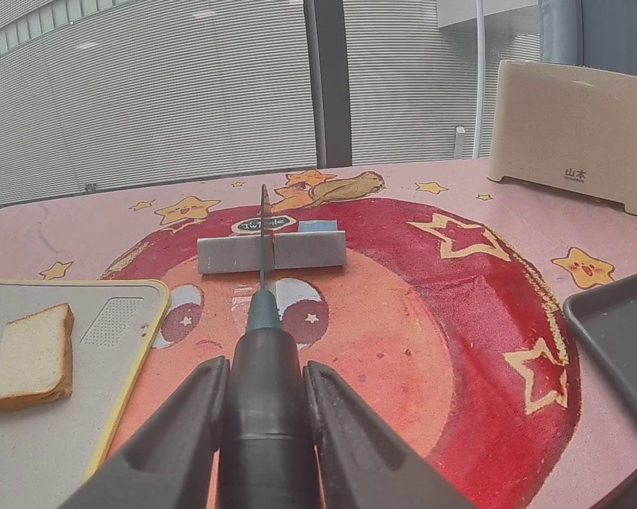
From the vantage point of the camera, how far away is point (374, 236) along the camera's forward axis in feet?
0.90

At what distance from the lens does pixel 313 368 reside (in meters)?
0.09

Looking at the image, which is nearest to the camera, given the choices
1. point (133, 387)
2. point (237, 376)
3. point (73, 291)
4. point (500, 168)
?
point (237, 376)

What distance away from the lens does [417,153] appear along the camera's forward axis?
83.7 cm

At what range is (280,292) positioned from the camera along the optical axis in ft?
0.69

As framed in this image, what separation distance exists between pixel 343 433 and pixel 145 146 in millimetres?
952

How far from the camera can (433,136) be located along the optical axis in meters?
0.82

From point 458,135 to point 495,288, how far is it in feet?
2.58

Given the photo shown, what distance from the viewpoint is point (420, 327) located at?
18.0 cm

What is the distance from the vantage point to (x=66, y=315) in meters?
0.16

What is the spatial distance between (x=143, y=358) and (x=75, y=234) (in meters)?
0.25

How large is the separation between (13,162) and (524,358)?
1.42m

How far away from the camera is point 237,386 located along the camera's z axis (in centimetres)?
7.6

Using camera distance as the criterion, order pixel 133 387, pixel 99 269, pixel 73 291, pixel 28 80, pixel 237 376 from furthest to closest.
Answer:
pixel 28 80 > pixel 99 269 > pixel 73 291 > pixel 133 387 > pixel 237 376

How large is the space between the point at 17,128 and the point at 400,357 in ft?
4.22

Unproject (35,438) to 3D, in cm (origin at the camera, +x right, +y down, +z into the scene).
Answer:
(-13.6, 10.2, 9.7)

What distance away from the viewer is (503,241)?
25.3 cm

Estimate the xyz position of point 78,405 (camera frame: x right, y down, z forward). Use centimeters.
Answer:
(-12.3, 8.6, 12.0)

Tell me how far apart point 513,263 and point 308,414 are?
22.2cm

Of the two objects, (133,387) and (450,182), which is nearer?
(133,387)

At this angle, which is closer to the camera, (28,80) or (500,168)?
(500,168)

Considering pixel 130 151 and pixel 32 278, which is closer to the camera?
pixel 32 278

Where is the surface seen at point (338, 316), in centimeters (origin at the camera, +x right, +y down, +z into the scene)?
(1.3, 4.0, 19.1)
